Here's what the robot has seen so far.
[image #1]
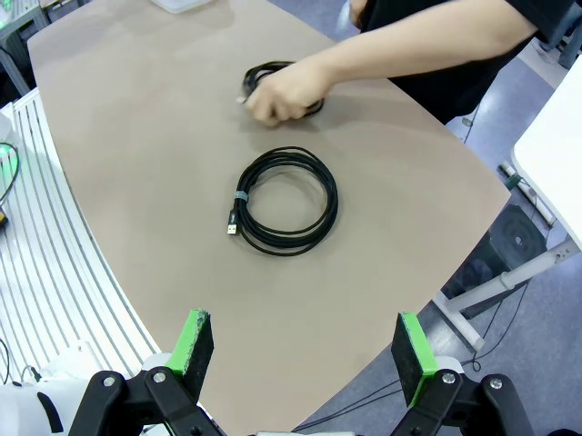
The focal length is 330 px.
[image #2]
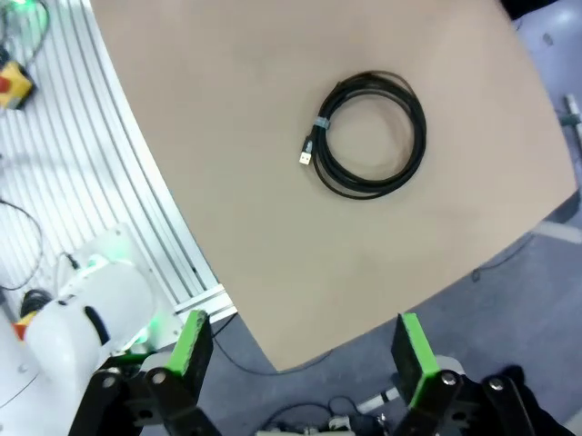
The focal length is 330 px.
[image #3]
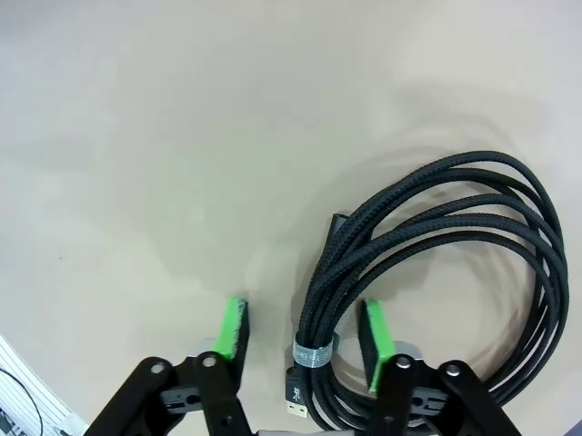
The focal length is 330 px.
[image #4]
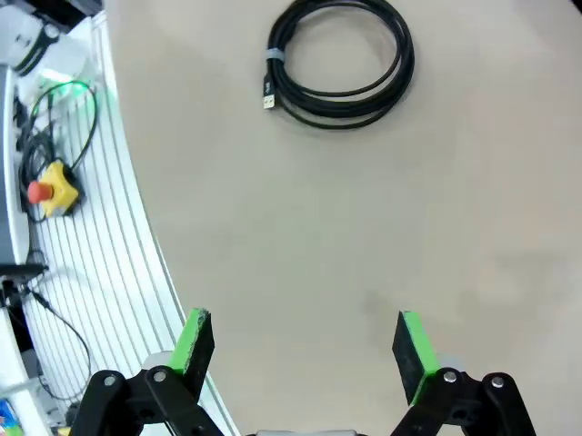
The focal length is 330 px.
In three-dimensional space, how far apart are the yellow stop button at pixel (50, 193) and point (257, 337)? approximately 46.7 cm
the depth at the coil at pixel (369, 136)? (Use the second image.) approximately 40.0 cm
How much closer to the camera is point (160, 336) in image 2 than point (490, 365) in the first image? 64.9 cm
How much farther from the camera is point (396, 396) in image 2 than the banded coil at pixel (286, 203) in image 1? 95.6 cm
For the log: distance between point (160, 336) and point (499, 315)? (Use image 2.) approximately 158.8 cm
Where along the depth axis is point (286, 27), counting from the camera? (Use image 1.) approximately 65.6 cm
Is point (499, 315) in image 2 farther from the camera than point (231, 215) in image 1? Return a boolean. true
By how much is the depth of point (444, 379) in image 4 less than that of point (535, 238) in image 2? 127.4 cm
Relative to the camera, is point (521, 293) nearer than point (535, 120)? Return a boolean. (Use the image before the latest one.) false
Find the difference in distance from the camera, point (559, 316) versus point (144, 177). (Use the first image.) approximately 84.0 cm
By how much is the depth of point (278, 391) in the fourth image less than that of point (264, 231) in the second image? 11.9 cm
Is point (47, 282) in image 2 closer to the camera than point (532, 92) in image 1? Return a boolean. true
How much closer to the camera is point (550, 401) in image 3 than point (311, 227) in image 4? 12.6 cm
